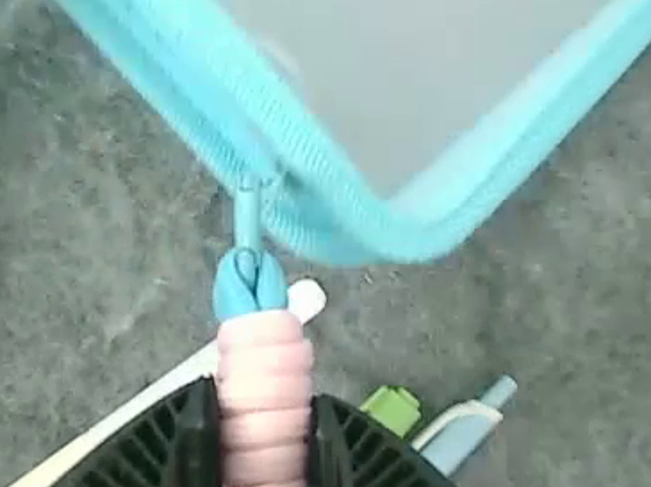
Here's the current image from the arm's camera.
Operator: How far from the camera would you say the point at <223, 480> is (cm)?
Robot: 12.3cm
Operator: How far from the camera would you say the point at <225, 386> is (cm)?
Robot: 12.9cm
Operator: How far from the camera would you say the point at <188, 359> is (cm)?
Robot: 23.7cm
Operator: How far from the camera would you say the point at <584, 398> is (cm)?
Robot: 25.0cm
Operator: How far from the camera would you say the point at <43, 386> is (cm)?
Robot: 23.3cm
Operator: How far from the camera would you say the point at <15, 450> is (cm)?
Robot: 23.1cm
